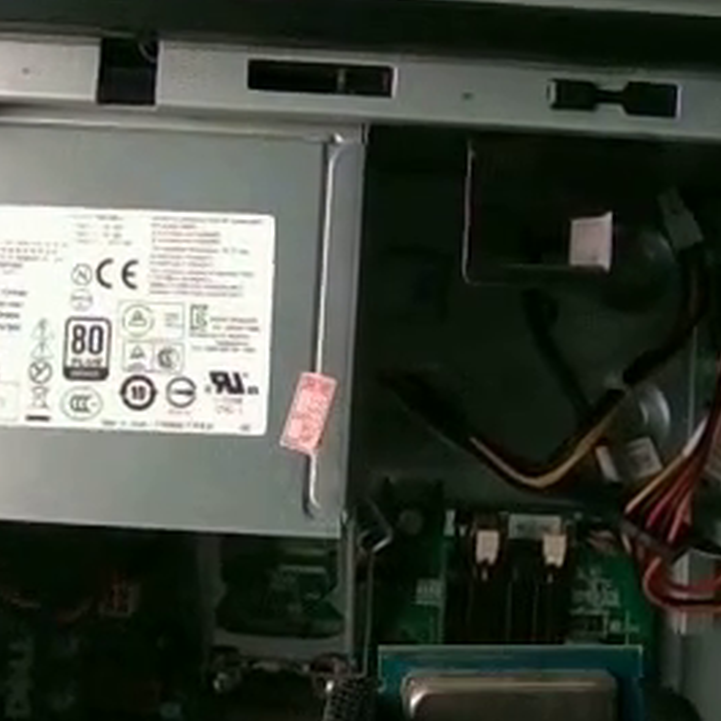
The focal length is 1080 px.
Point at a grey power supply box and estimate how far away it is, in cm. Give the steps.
Pixel: (85, 322)
Edge pixels: (2, 517), (24, 123)
Span in pixels = √((24 - 2)² + (517 - 123)²) = 395 px
Actual span ≈ 7.6 cm
Distance = focal length × actual span / span in pixels = 1080 × 7.6 / 395 = 20.8 cm
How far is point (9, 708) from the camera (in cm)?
33.9
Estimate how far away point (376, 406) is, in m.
0.356
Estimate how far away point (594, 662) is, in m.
0.153
